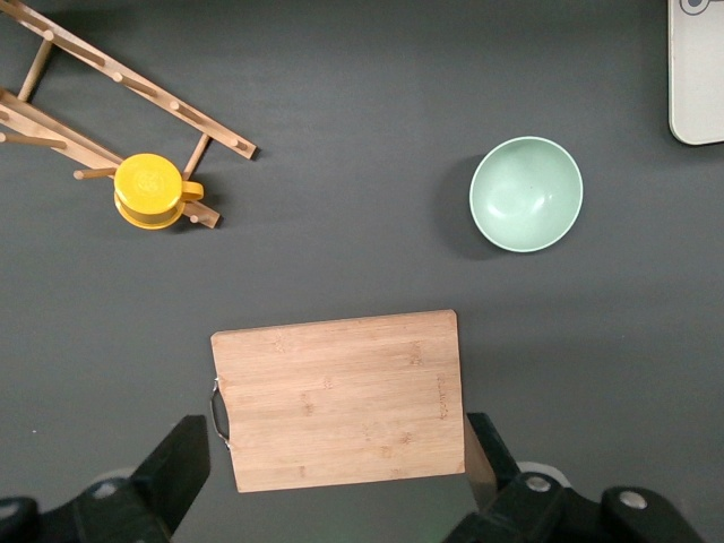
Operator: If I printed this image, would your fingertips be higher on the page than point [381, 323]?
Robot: no
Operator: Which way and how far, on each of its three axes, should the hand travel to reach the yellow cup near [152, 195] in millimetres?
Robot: left by 217; up by 122; forward by 312
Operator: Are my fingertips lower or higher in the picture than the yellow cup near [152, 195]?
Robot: lower
